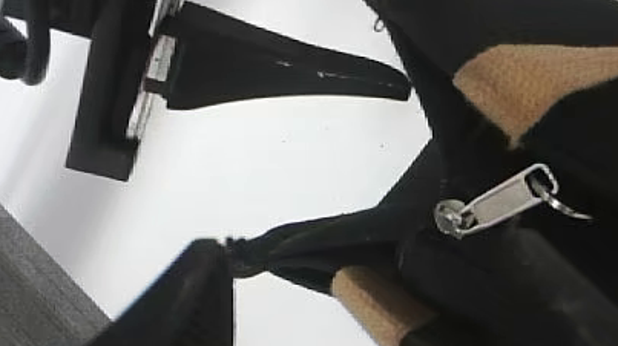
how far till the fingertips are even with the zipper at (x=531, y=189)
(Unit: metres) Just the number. 0.064
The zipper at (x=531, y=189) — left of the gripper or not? No
